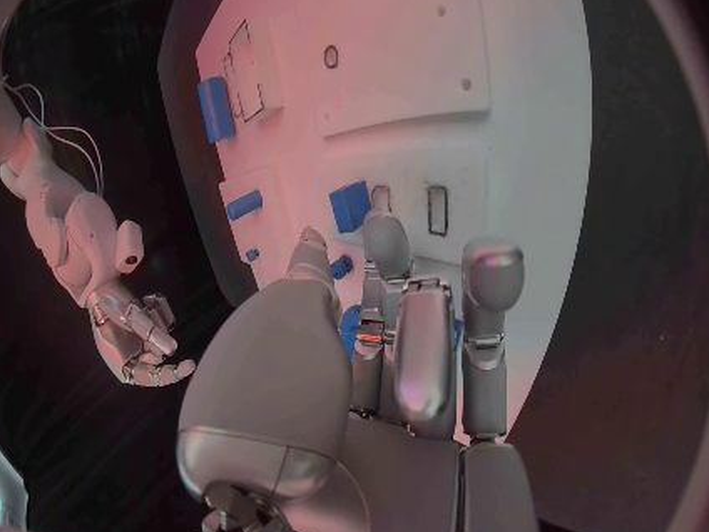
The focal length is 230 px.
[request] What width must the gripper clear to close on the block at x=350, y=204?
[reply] 2.5 cm
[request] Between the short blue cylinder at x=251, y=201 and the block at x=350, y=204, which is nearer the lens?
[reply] The block
